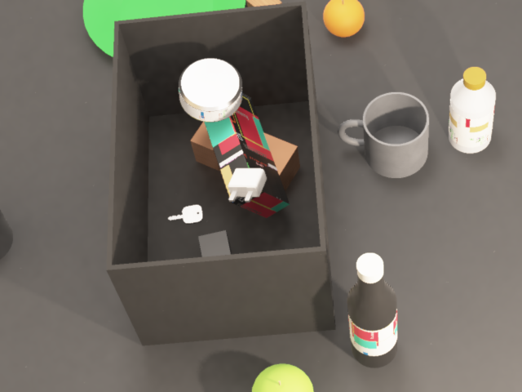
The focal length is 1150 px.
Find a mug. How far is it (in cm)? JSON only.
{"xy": [394, 128], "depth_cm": 167.1}
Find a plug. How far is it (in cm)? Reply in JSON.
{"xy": [246, 184], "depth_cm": 146.6}
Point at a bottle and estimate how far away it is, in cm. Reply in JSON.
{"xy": [372, 314], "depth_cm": 136.1}
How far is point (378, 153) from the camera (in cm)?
159.2
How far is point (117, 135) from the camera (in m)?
1.462
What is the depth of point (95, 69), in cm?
179.3
